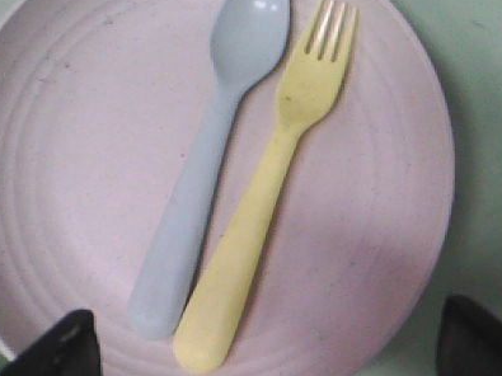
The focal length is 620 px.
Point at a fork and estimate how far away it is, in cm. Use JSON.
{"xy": [313, 76], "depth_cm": 26.7}
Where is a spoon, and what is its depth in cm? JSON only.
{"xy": [251, 29], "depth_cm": 26.8}
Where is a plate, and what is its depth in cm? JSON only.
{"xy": [89, 85], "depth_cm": 27.5}
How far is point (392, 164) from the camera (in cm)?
25.8
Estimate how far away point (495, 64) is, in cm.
27.1
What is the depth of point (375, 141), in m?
0.264
